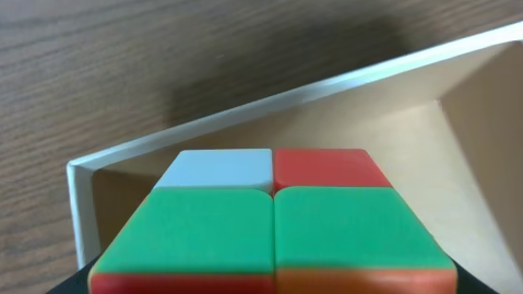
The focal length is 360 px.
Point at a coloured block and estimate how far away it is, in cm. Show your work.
Pixel: (220, 168)
Endpoints: (166, 170), (272, 170)
Size in pixels = 272 - 166 = 106 px
Real size ≈ 2.7 cm
Distance = focal length * real size / size in pixels = 360 * 2.7 / 106 = 9.2 cm
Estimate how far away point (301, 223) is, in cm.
6.7
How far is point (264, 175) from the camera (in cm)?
8.6
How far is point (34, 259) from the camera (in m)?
0.21
